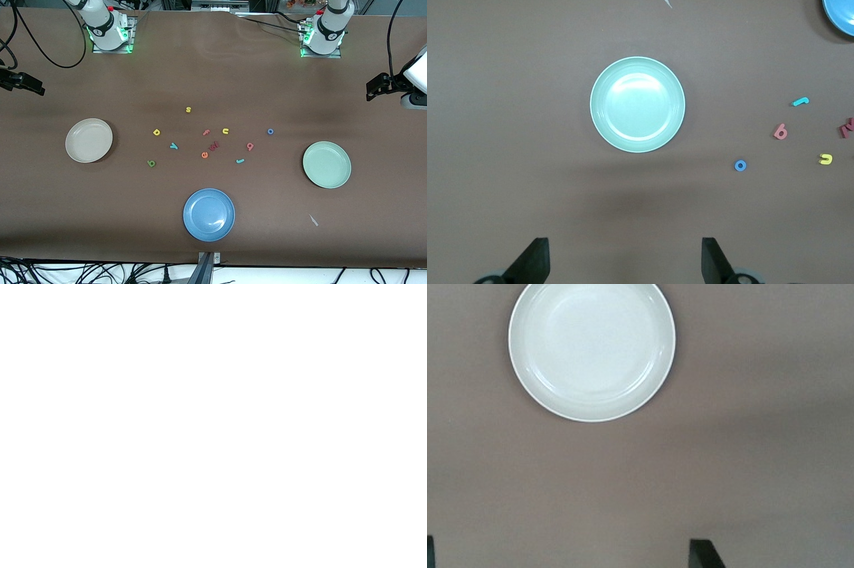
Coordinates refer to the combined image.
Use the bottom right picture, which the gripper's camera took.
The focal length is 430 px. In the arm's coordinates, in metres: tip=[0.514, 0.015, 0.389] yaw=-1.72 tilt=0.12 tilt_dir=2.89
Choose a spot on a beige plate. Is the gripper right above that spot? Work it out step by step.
Beige plate: pixel (591, 339)
Where the gripper would land: (585, 366)
Error right in the image ≈ 0.008 m
Error up in the image ≈ 0.035 m
Image right, in the arm's axes = (cos(yaw), sin(yaw)) = (cos(-1.72), sin(-1.72)) = (-0.149, -0.989)
Image up, in the arm's axes = (-sin(yaw), cos(yaw)) = (0.989, -0.149)
Move = error right · image right + error up · image up = 0.008 · (-0.149, -0.989) + 0.035 · (0.989, -0.149) = (0.033, -0.013) m
Goal = tip + move = (0.514, 0.015) + (0.033, -0.013) = (0.547, 0.002) m
Distance to move = √(0.033² + (-0.013)²) = 0.035 m
Lined up (within 0.02 m)? 0.035 ≥ 0.02, so no
